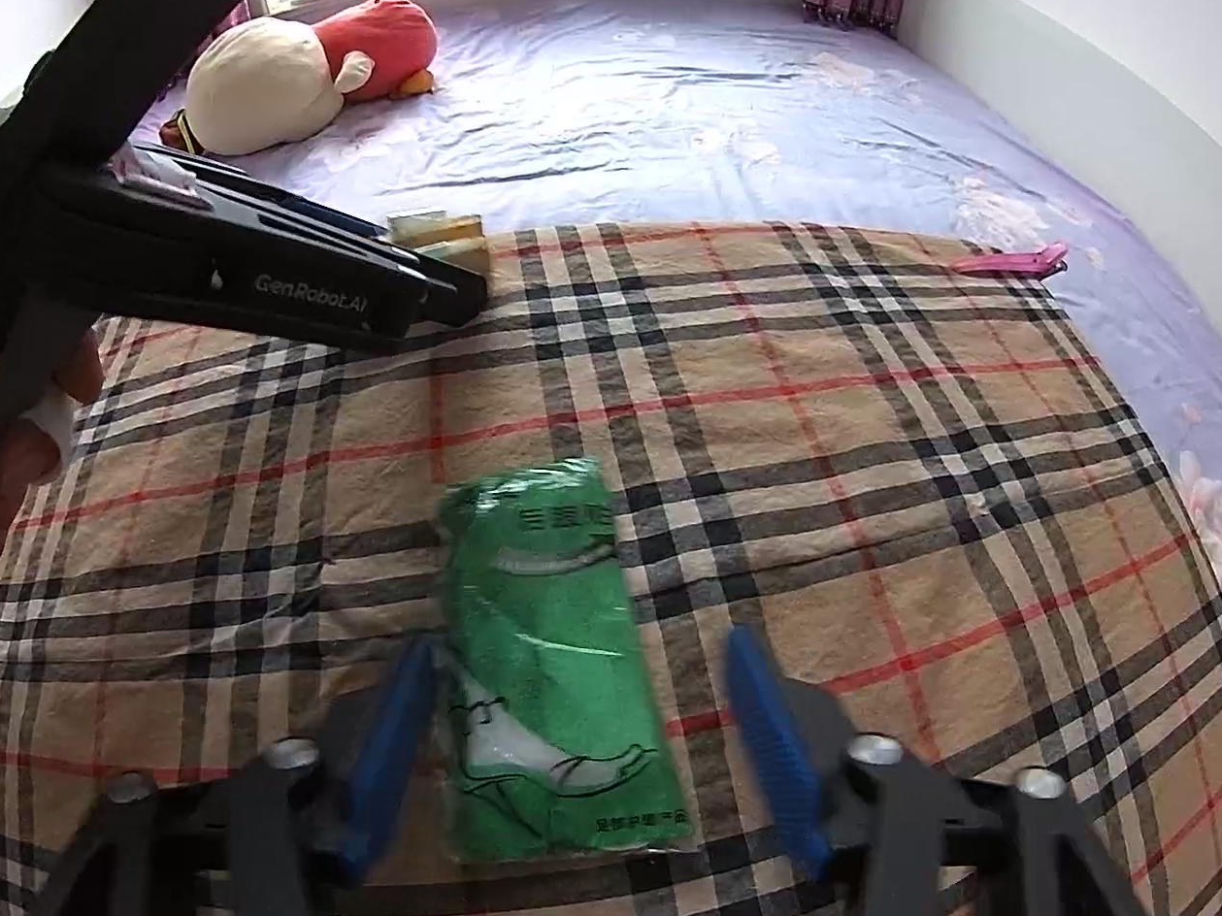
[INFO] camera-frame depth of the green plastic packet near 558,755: 10.5 cm
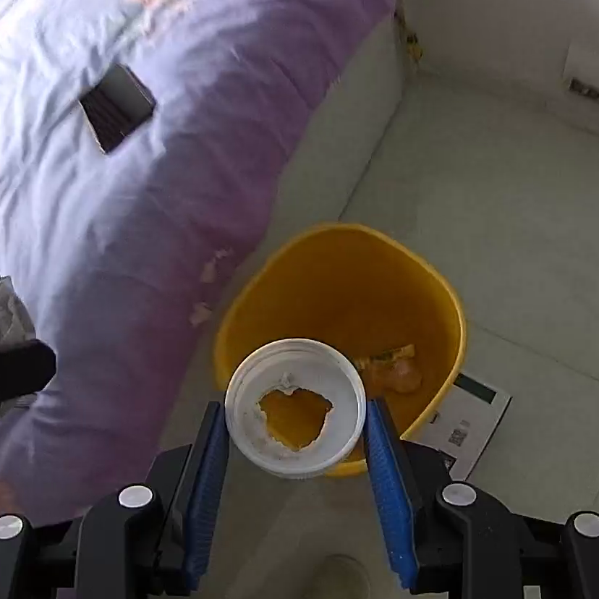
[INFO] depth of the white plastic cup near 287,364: 12.7 cm
